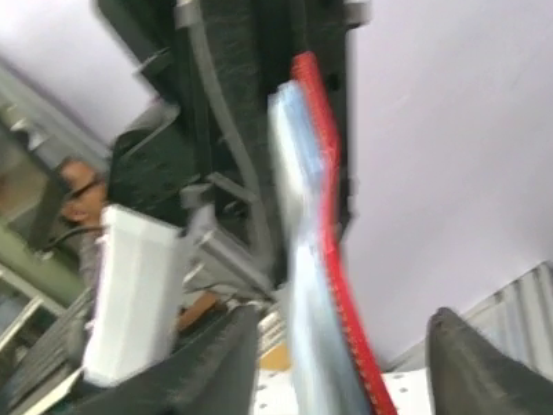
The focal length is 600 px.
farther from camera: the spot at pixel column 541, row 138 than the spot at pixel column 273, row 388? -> yes
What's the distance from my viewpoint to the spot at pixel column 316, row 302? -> 15.2 cm
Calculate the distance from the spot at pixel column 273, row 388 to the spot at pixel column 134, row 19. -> 30.1 cm
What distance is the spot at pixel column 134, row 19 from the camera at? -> 34.0 cm
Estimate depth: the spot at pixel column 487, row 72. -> 63.1 cm
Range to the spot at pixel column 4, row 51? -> 74.6 cm
